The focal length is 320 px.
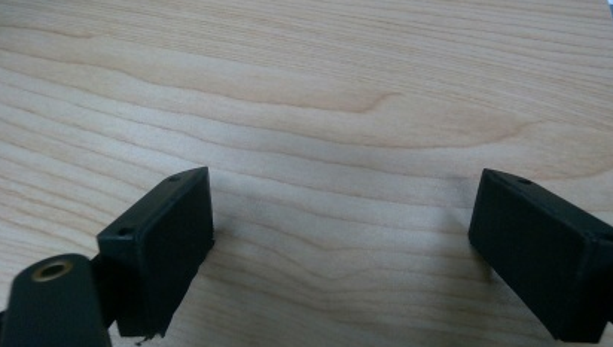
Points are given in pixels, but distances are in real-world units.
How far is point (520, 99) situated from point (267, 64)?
0.335 ft

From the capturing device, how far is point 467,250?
0.322ft

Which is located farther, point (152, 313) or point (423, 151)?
point (423, 151)

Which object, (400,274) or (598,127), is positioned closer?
(400,274)

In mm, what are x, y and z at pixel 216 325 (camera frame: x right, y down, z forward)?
(-25, 42, 90)

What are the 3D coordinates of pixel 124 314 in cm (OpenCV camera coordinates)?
(-3.5, 2.7, 6.2)

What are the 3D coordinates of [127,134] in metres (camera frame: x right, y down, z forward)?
(-0.066, -0.014, 0.120)

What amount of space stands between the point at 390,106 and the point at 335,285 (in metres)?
0.070

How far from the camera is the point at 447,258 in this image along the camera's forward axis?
0.319 feet

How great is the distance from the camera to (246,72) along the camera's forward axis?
133 millimetres

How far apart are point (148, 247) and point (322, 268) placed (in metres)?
0.052

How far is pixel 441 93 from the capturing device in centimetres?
12.7

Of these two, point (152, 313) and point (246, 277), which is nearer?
point (152, 313)

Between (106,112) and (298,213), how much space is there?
86mm

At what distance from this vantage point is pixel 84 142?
0.119 metres

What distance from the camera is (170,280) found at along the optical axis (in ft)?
0.226

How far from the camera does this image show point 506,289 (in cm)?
9.3

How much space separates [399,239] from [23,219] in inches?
4.76

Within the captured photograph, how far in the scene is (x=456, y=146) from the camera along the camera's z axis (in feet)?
0.378

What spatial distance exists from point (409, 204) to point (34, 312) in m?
0.094

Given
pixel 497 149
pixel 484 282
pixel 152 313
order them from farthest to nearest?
pixel 497 149, pixel 484 282, pixel 152 313

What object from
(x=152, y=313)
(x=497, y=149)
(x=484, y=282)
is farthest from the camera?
(x=497, y=149)

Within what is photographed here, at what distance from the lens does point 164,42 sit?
14.3cm
